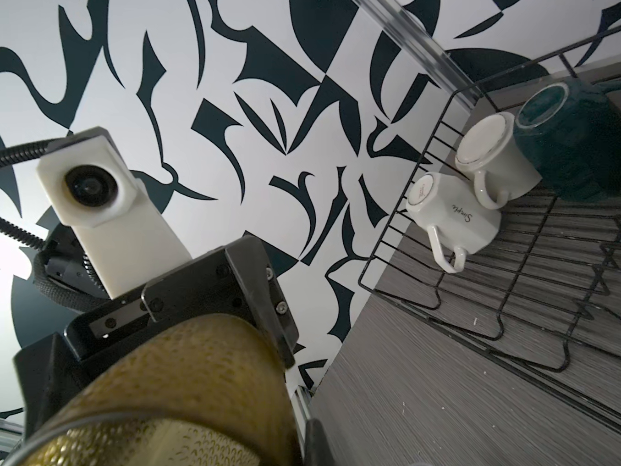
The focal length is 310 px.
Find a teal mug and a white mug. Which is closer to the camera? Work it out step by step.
Teal mug: pixel (579, 139), depth ~ 28.7 cm
White mug: pixel (460, 225), depth ~ 40.7 cm
Depths: 28.7 < 40.7
Closer to the camera: teal mug
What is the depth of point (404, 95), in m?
0.63
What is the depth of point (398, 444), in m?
0.45
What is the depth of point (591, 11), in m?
0.40
